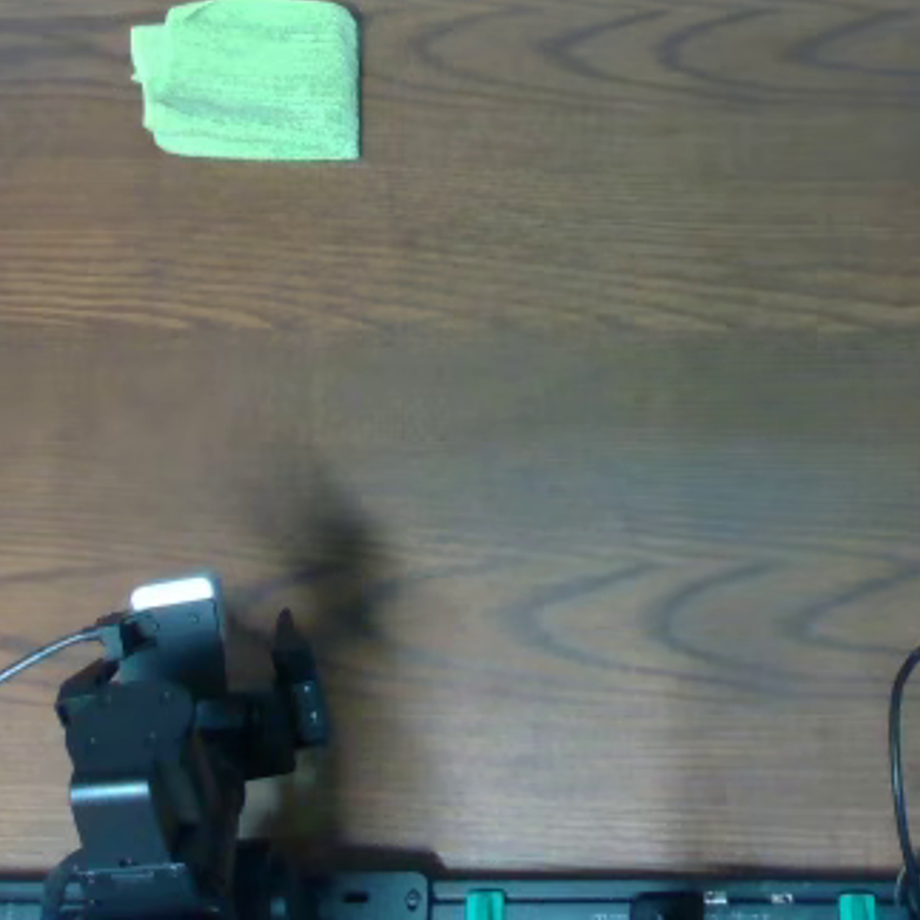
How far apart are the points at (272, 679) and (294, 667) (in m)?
0.023
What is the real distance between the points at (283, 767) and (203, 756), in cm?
13.0
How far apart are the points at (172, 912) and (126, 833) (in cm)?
5.5
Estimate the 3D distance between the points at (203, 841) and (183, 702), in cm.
7.8
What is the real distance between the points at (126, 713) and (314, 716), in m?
0.161
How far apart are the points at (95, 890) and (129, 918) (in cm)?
2.3
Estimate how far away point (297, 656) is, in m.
0.732
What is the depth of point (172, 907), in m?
0.602
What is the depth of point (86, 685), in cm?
71.0
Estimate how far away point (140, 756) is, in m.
0.575
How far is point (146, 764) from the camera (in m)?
0.570
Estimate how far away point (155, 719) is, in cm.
59.4
